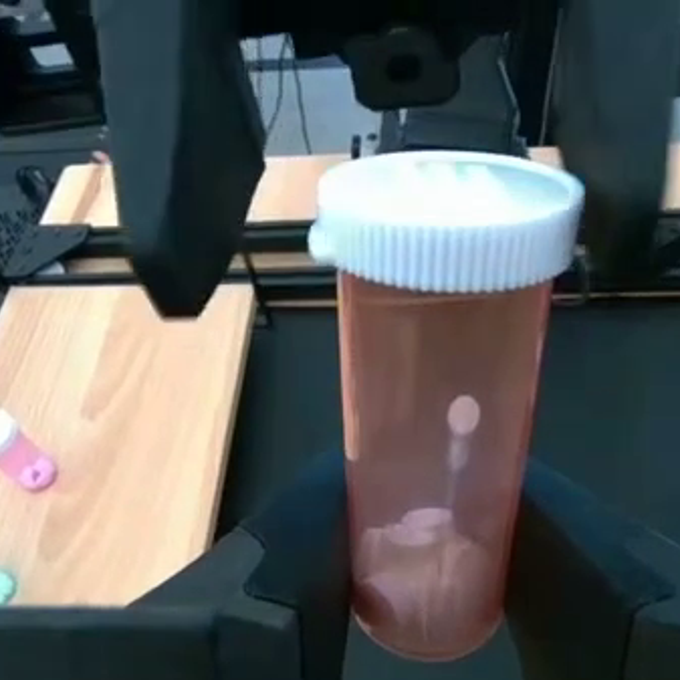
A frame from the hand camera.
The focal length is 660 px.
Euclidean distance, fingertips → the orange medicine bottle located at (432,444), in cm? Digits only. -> 3.9
